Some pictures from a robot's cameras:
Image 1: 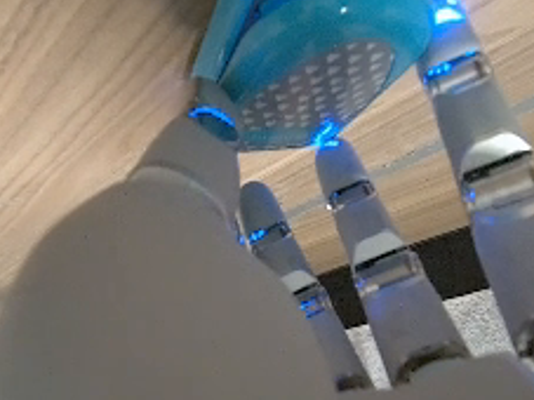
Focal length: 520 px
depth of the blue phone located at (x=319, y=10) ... 11.9 cm.
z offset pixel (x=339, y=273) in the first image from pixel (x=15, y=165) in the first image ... 41.4 cm.
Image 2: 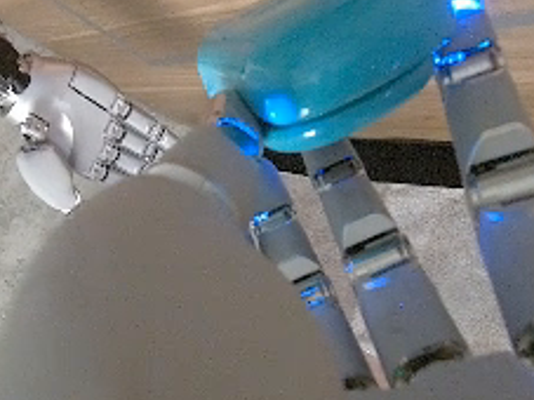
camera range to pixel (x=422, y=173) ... 70.6 cm.
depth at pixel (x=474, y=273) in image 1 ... 51.1 cm.
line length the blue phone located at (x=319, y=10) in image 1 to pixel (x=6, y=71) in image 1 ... 10.3 cm.
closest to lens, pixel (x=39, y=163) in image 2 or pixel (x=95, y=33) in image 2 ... Pixel (x=39, y=163) in image 2.
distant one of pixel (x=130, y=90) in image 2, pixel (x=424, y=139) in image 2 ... Pixel (x=130, y=90) in image 2.
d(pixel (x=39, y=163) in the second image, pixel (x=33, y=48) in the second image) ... 52.8 cm.
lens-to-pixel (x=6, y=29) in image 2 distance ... 85.1 cm.
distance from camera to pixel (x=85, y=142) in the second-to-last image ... 21.4 cm.
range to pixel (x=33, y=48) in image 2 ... 90.0 cm.
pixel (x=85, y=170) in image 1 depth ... 24.0 cm.
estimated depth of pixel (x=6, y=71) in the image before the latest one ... 16.1 cm.
